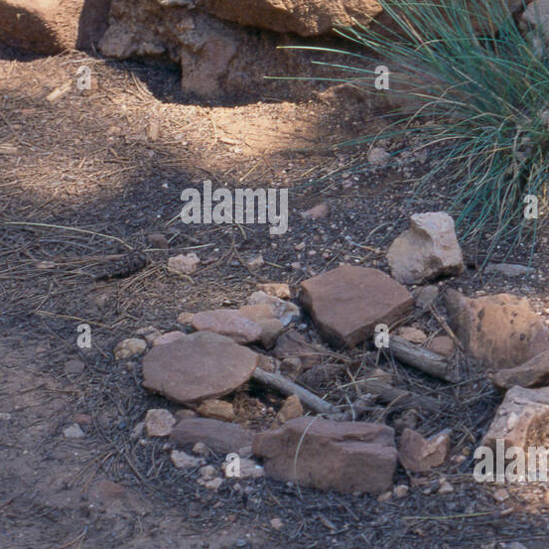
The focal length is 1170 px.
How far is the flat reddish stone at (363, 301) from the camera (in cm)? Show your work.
Opposite edges: (319, 333), (403, 285)
Real span ≈ 28.7 cm
Span in the image = √((403 − 319)² + (333 − 285)²) = 97 px
Depth = focal length × real span ÷ span in the image = 1170 × 28.7 ÷ 97 = 346.2 cm
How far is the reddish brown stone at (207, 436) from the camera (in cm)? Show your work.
Opposite edges: (172, 429), (252, 444)
Real span ≈ 21.7 cm
Span in the image = √((252 − 172)² + (444 − 429)²) = 81 px
Depth = focal length × real span ÷ span in the image = 1170 × 21.7 ÷ 81 = 313.4 cm
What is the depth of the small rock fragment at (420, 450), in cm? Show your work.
Opposite edges: (397, 449), (449, 449)
Real span ≈ 13.1 cm
Span in the image = 449 − 397 = 52 px
Depth = focal length × real span ÷ span in the image = 1170 × 13.1 ÷ 52 = 294.8 cm
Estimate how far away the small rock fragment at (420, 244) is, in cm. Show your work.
Opposite edges: (386, 255), (463, 255)
Real span ≈ 24.0 cm
Span in the image = 463 − 386 = 77 px
Depth = focal length × real span ÷ span in the image = 1170 × 24.0 ÷ 77 = 364.7 cm
